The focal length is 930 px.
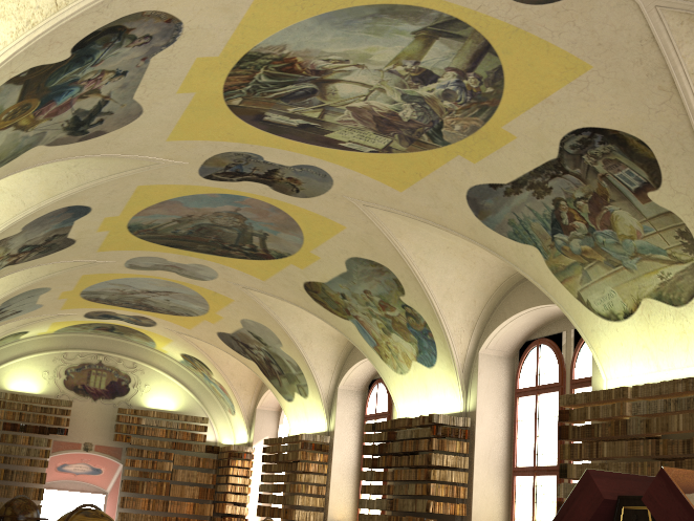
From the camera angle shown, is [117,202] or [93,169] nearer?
[93,169]

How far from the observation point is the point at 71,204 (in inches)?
675

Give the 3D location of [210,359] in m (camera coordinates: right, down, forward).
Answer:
(-4.87, 3.51, 32.80)

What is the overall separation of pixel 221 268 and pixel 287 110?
985 centimetres

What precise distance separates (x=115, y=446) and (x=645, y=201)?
82.8ft

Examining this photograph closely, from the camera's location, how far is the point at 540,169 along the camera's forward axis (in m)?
14.1

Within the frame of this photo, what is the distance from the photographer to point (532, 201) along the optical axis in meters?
14.9

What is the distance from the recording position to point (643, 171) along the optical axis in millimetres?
12955

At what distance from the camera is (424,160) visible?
49.8 ft

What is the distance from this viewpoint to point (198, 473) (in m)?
34.0

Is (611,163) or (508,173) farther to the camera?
(508,173)

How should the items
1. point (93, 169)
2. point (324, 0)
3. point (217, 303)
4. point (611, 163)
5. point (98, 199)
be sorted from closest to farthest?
point (324, 0)
point (611, 163)
point (93, 169)
point (98, 199)
point (217, 303)

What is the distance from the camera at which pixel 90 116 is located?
503 inches

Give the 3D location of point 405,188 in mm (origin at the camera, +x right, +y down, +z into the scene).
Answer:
(1006, -1255, 16280)

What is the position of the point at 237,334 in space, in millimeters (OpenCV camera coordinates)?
(-3405, 2313, 28690)

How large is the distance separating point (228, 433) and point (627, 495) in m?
30.7

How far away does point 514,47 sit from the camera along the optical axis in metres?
11.8

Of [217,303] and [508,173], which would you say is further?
[217,303]

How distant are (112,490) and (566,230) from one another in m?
25.2

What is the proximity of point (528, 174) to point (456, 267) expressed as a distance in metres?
4.77

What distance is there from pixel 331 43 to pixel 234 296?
559 inches

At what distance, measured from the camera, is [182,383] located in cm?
3526

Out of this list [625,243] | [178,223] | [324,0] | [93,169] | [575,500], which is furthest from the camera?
[178,223]
